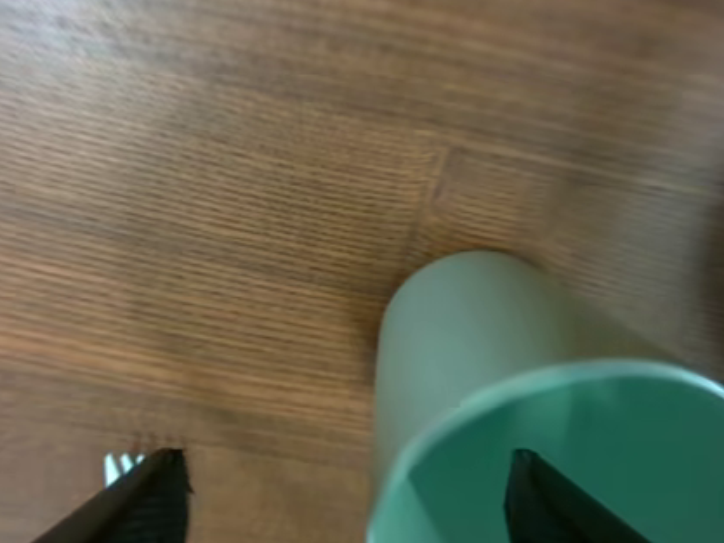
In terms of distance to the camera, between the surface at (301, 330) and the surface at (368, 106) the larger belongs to the surface at (301, 330).
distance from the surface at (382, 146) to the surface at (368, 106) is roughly 1.2 cm
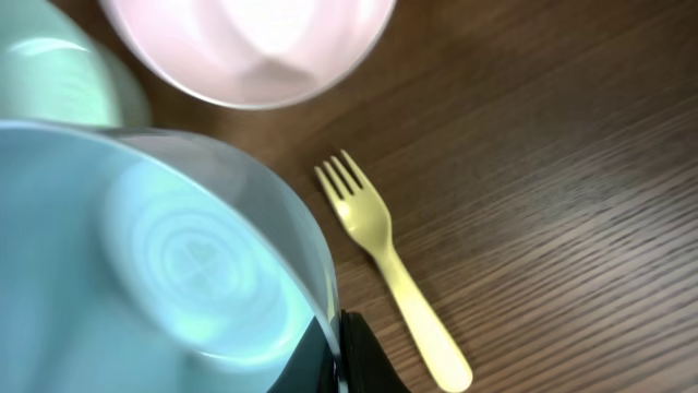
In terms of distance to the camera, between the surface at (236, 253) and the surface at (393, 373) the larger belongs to the surface at (236, 253).
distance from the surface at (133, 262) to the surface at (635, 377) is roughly 27.2 cm
